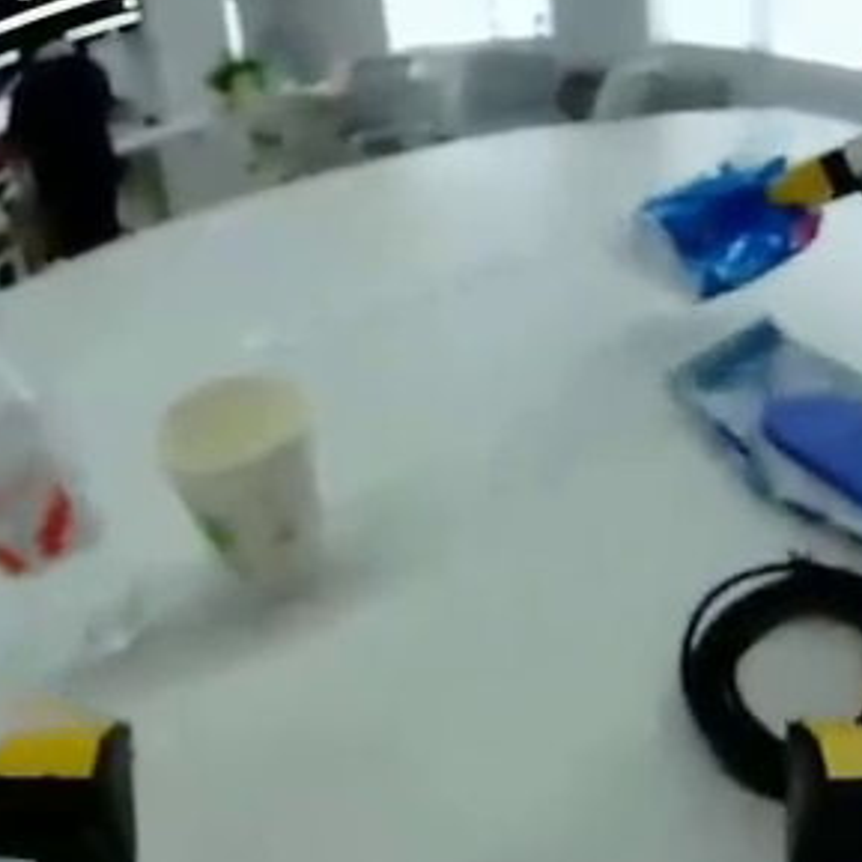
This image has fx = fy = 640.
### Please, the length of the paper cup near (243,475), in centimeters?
Approximately 9.2 cm.

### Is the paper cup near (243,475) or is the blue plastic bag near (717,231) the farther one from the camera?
The blue plastic bag.

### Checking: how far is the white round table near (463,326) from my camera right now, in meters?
Approximately 0.459 m.

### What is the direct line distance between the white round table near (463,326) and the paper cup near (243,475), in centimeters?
Approximately 27.0 cm.

